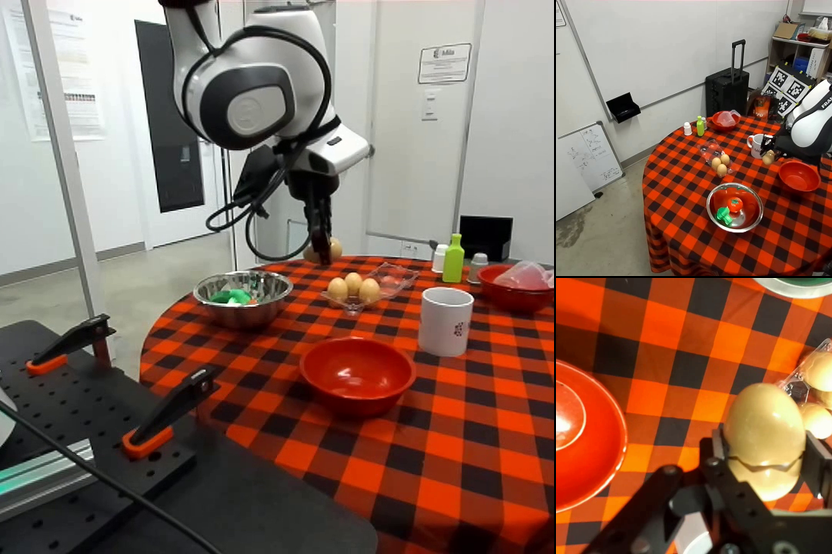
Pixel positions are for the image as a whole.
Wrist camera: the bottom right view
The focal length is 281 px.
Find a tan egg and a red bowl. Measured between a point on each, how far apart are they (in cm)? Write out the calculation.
Tan egg: at (764, 423), depth ≈ 14.3 cm
Red bowl: at (606, 457), depth ≈ 28.6 cm
Difference in the image plane ≈ 13.8 cm
Depth difference = 28.6 - 14.3 = 14.3 cm
Distance = sqrt(difference in the image plane^2 + depth difference^2) = sqrt(13.8^2 + 14.3^2) = 19.9 cm
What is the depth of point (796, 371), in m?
0.344
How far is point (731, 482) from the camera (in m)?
0.106
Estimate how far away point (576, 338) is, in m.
0.264
